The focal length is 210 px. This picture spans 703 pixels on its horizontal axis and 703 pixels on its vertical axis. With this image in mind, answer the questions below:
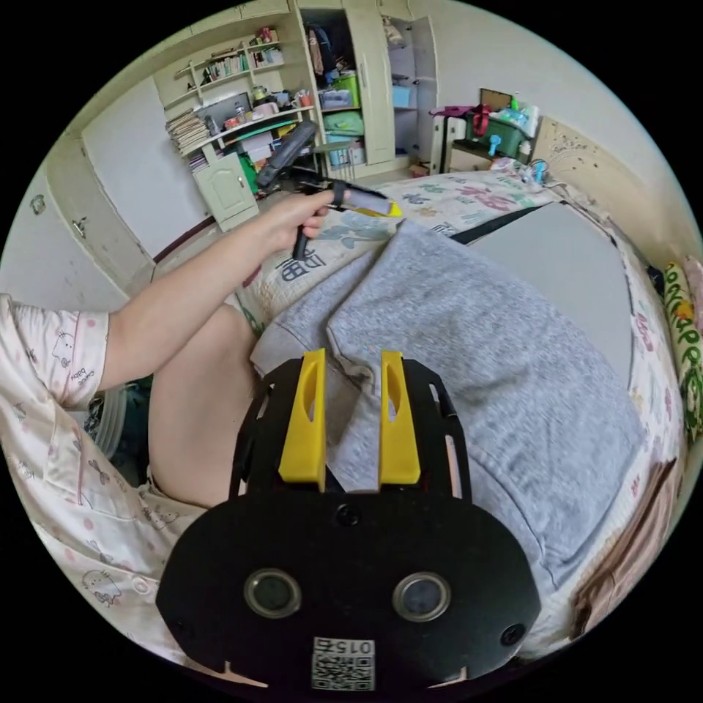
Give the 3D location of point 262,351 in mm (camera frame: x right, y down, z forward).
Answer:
(-133, -8, 309)

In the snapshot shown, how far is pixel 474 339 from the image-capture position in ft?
0.864

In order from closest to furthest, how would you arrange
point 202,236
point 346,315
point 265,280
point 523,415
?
point 523,415 → point 346,315 → point 265,280 → point 202,236

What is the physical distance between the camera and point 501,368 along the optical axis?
0.765 ft

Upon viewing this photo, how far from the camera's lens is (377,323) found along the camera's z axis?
30.4 centimetres

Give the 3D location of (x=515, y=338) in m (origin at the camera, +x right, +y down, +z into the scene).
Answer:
(0.250, -0.027, 0.251)

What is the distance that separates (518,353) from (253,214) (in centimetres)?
255.7

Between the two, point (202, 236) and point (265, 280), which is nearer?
point (265, 280)

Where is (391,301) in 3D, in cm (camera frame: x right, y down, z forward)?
(7.1, -9.0, 32.4)

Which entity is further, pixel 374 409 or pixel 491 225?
pixel 491 225

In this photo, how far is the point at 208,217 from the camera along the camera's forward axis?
1.954m

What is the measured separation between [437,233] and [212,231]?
265.1 centimetres

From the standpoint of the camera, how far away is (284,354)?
0.982 ft

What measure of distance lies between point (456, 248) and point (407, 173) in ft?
9.342

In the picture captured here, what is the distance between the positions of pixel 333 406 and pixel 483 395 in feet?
0.630

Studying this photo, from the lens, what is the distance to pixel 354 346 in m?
0.289

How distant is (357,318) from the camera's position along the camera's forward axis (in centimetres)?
31.2

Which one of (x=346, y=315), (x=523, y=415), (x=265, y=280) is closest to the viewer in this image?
(x=523, y=415)

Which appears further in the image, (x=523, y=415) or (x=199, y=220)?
(x=199, y=220)

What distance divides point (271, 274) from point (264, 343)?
209 millimetres

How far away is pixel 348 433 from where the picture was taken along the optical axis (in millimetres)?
242

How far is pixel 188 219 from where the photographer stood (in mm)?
1824

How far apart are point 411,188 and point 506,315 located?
62.6cm
